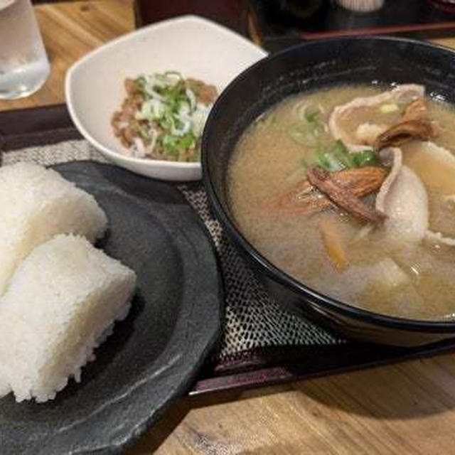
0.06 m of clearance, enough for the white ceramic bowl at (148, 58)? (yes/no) no
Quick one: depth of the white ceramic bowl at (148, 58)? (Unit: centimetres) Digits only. 55.7
